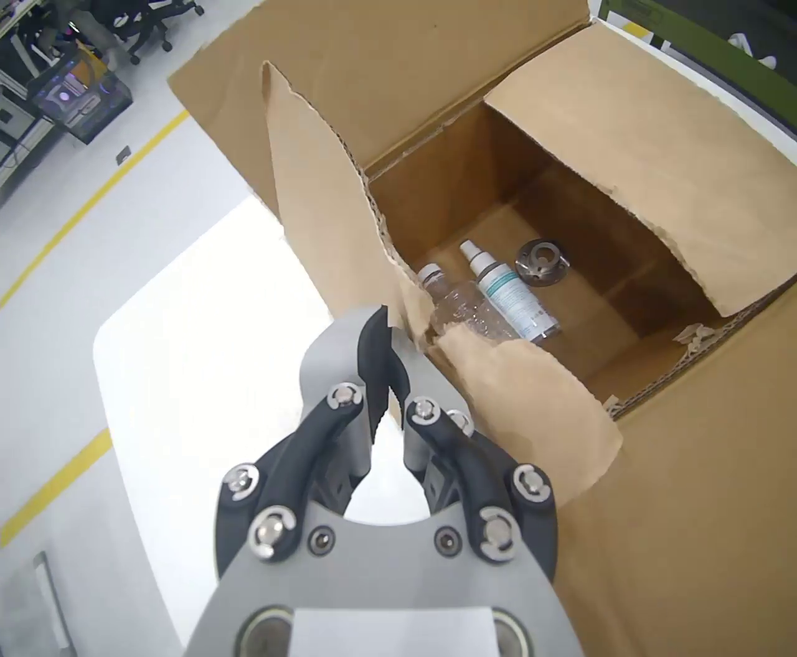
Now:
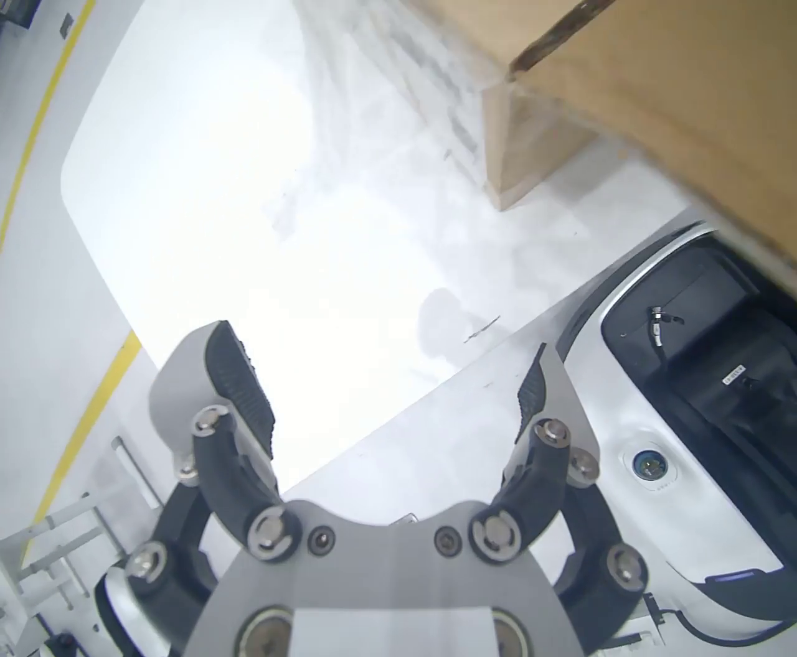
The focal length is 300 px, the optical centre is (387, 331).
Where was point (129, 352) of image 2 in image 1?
[89, 457]
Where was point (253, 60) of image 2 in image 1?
[292, 308]
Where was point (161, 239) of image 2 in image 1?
[181, 419]
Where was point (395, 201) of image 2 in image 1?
[384, 441]
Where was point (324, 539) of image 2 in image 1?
on the gripper
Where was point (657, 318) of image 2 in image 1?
hidden
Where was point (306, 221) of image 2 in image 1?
hidden
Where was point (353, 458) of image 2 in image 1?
hidden
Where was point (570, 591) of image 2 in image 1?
on the gripper
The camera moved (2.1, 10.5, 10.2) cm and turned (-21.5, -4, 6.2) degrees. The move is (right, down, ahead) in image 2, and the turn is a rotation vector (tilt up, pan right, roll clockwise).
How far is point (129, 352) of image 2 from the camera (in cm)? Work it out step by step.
Match in image 1: (89, 457)
Lens distortion: too large to triangulate
Depth by eye ≈ 135.8 cm
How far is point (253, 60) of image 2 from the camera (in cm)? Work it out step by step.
Match in image 1: (292, 308)
Lens distortion: too large to triangulate
Depth by eye ≈ 28.5 cm
